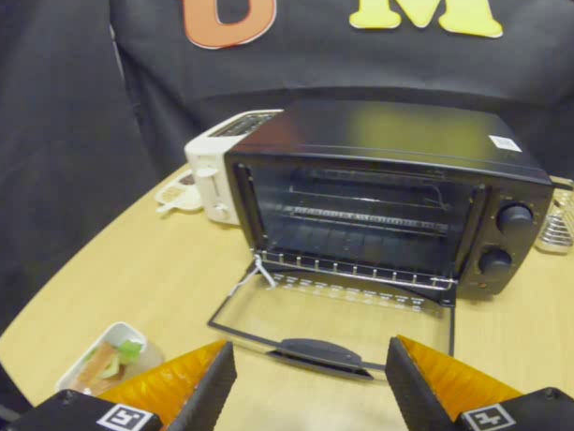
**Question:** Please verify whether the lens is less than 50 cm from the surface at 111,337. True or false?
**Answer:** True.

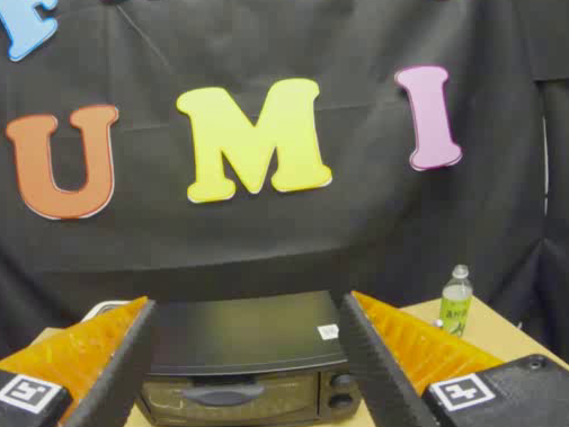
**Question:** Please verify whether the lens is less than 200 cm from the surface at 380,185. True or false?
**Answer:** True.

